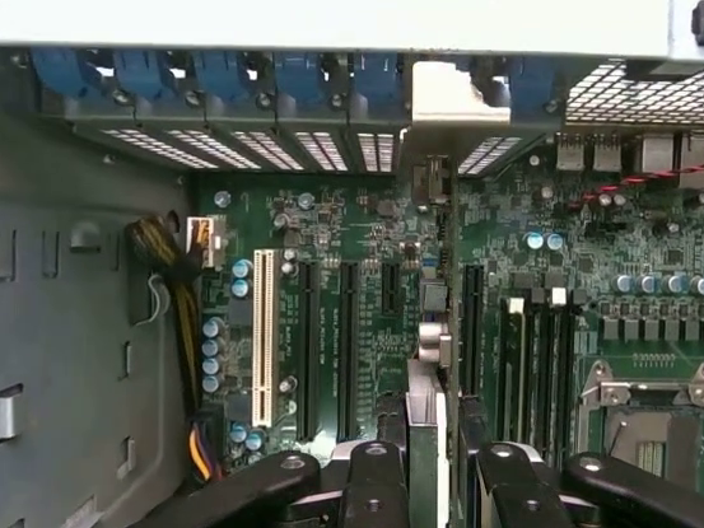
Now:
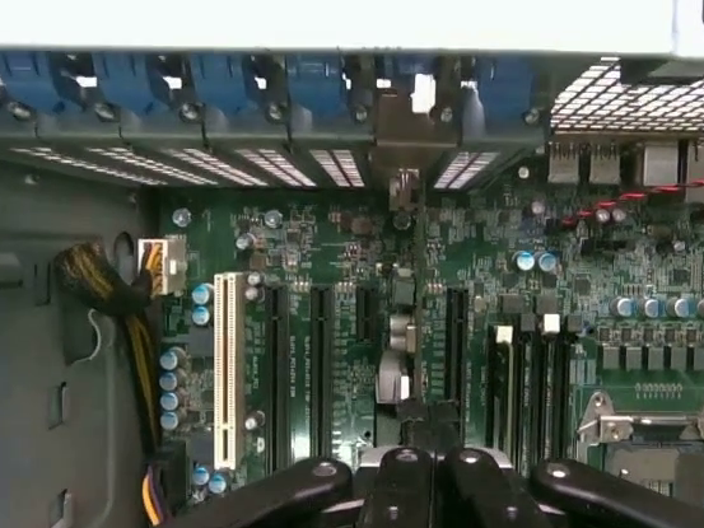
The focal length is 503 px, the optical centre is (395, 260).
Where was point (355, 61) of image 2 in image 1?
[402, 59]
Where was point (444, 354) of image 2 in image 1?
[461, 325]
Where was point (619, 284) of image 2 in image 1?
[619, 263]
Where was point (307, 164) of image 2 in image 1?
[350, 148]
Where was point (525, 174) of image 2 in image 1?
[535, 162]
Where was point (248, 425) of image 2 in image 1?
[282, 388]
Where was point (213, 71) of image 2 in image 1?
[292, 65]
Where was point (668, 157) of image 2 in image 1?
[664, 147]
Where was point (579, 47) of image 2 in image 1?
[592, 50]
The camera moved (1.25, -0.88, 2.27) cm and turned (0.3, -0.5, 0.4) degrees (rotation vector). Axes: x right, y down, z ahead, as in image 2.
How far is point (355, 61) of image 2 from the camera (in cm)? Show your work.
Same point in image 1: (402, 59)
Lens distortion: small
Corrected for the turn = (402, 59) rotated by (-0.3, 0.5, -0.4) degrees = (405, 62)
Shift in x = 405 - 355 = 50 px
Pixels from centre = 405 - 395 = 10 px
Depth = (focal length * move right - pixels from centre * move ahead) / shift = (503 * 1.25 - 10 * 2.27) / 50 = (628.75 - 22.7) / 50 = 606.05 / 50 = 12.1 cm
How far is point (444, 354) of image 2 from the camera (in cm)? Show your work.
Same point in image 1: (461, 325)
Lens distortion: small
Corrected for the turn = (461, 325) rotated by (-0.3, 0.5, -0.4) degrees = (466, 327)
Shift in y = 327 - 354 = -27 px
Pixels from centre = 327 - 260 = 67 px
Depth = (focal length * move down - pixels from centre * move ahead) / shift = (503 * (-0.88) - 67 * 2.27) / (-27) = (-442.64 - 152.09) / (-27) = -594.73 / (-27) = 22.0 cm
